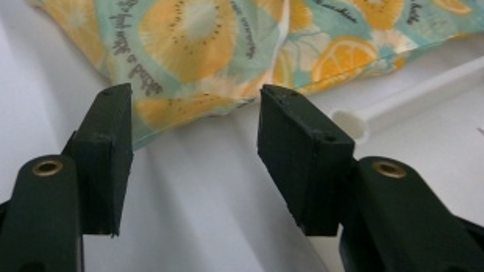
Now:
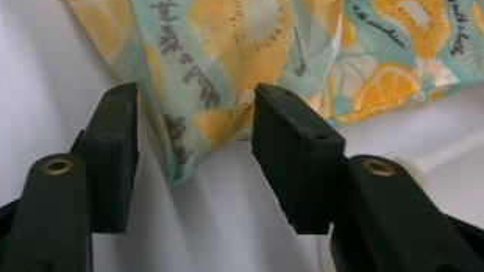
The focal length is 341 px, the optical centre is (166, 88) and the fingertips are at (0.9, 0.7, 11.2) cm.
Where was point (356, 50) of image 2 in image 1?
[312, 30]
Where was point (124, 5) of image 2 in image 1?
[96, 20]
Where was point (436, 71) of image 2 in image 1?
[396, 40]
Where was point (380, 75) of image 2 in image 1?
[334, 49]
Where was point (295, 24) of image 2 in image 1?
[244, 15]
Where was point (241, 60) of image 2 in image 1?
[188, 54]
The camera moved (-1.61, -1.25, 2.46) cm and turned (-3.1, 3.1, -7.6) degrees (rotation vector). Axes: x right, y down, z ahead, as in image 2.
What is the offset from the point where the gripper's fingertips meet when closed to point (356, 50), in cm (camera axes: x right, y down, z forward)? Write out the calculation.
Same point in image 1: (312, 30)
Lens distortion: small
Corrected for the turn = (312, 30) rotated by (3.1, -3.1, 7.6) degrees = (299, 31)
Parallax in x = 299 - 356 = -57 px
Pixels from centre = 299 - 166 = 133 px
Depth = (focal length * move right - pixels from centre * move ahead) / parallax = (341 * (-1.61) - 133 * 2.46) / (-57) = (-549.01 - 327.18) / (-57) = -876.19 / (-57) = 15.4 cm
Right of the camera = (x - centre x) * depth / focal length = (356 - 166) * 15.4 / 341 = 8.6 cm
Down from the camera = (y - centre y) * depth / focal length = (50 - 88) * 15.4 / 341 = -1.7 cm
From the fingertips = (right, down, depth) - fingertips = (8.6, -1.7, 15.4) - (0.9, 0.7, 11.2) = (7.7, -2.4, 4.2) cm
Would closing now pinch that exact spot? no
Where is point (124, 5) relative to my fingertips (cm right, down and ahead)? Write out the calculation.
Same point in image 1: (96, 20)
Lens distortion: small
Corrected for the turn = (96, 20) rotated by (3.1, -3.1, 7.6) degrees = (87, -10)
Parallax in x = 87 - 124 = -37 px
Pixels from centre = 87 - 166 = -79 px
Depth = (focal length * move right - pixels from centre * move ahead) / parallax = (341 * (-1.61) - (-79) * 2.46) / (-37) = (-549.01 - (-194.34)) / (-37) = -354.67 / (-37) = 9.6 cm
Right of the camera = (x - centre x) * depth / focal length = (124 - 166) * 9.6 / 341 = -1.2 cm
Down from the camera = (y - centre y) * depth / focal length = (5 - 88) * 9.6 / 341 = -2.3 cm
From the fingertips = (right, down, depth) - fingertips = (-1.2, -2.3, 9.6) - (0.9, 0.7, 11.2) = (-2.1, -3.0, -1.6) cm
Would closing now pinch that exact spot? no
